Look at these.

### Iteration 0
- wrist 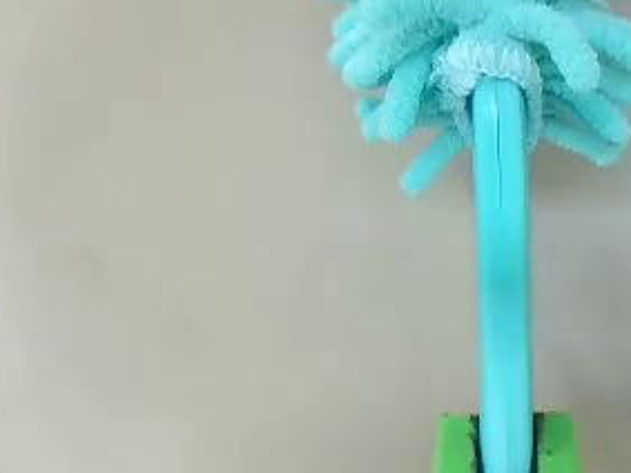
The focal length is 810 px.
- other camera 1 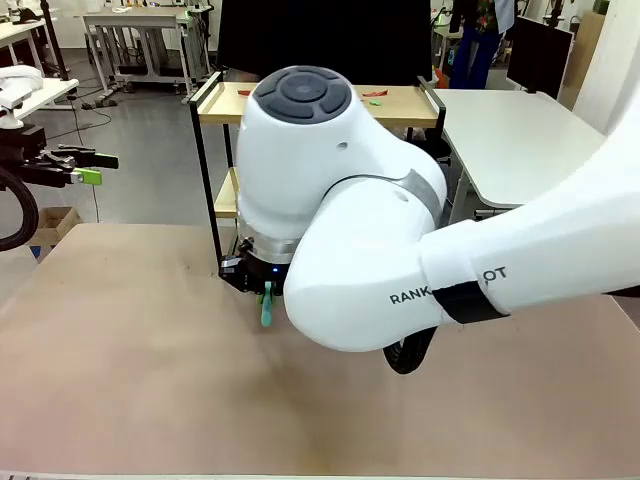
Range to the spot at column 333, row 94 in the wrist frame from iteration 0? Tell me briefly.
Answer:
Close to 0.335m.
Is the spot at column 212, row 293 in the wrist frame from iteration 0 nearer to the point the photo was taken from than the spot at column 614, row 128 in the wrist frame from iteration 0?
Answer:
no

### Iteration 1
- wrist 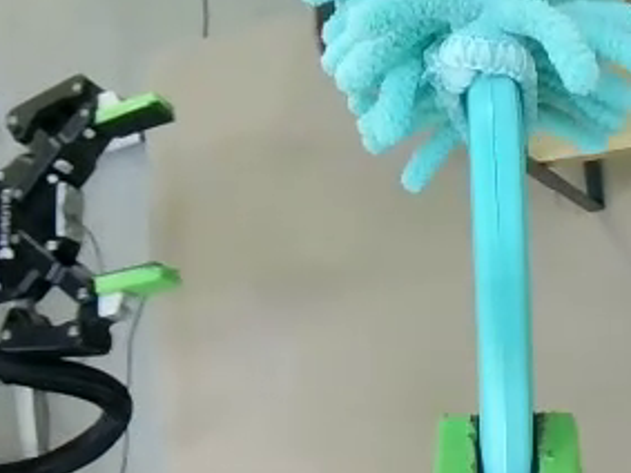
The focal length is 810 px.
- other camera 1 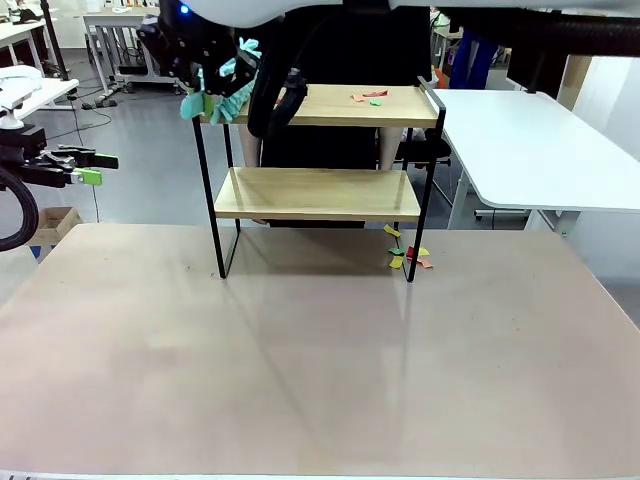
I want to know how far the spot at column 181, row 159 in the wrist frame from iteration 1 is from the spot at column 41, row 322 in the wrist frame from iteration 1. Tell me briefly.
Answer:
Looks like 0.319m.
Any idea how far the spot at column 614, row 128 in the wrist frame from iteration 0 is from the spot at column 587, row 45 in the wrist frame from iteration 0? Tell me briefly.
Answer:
Approximately 0.022m.
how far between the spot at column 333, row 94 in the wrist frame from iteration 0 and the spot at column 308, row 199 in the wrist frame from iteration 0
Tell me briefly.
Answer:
Somewhere around 0.045m.
